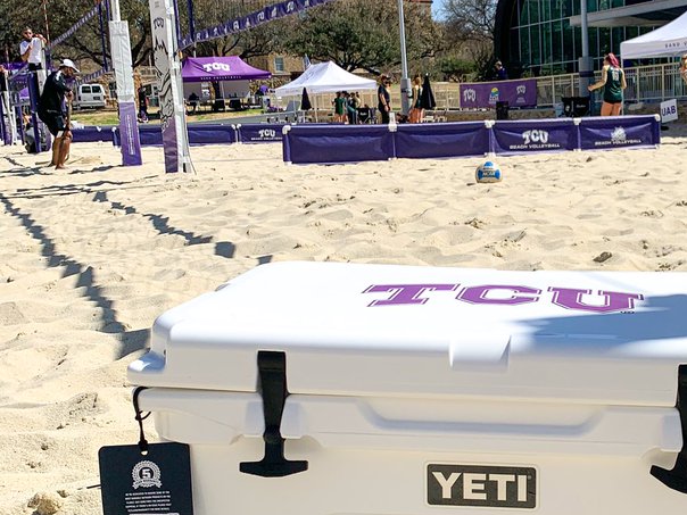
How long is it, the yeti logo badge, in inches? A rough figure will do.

4

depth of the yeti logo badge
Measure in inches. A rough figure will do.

46

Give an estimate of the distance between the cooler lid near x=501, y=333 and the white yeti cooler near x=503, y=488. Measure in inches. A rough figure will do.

6

